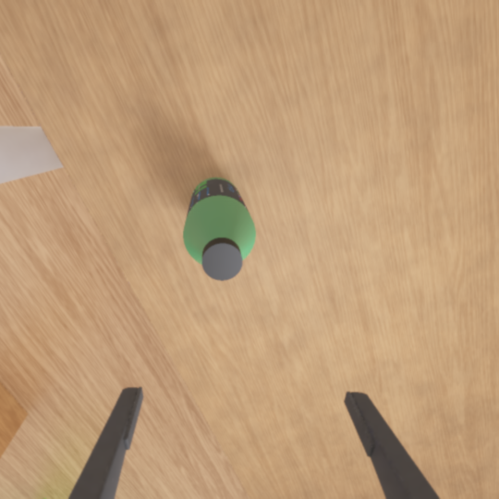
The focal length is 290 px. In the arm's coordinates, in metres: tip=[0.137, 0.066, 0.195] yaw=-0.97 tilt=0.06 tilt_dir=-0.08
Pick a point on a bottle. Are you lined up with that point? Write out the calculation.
Bottle: pixel (218, 226)
Where the gripper would land: (227, 275)
Gap right in the image ≈ -0.005 m
Gap up in the image ≈ 0.029 m
Image right, in the arm's axes = (cos(yaw), sin(yaw)) = (cos(-0.97), sin(-0.97)) = (0.565, -0.825)
Image up, in the arm's axes = (-sin(yaw), cos(yaw)) = (0.825, 0.565)
Move = gap right · image right + gap up · image up = -0.005 · (0.565, -0.825) + 0.029 · (0.825, 0.565) = (0.021, 0.021) m
New position = tip + move = (0.137, 0.066) + (0.021, 0.021) = (0.158, 0.087) m
Length of the move = √(0.021² + 0.021²) = 0.030 m
Lined up (within 0.02 m)? 0.030 ≥ 0.02, so no
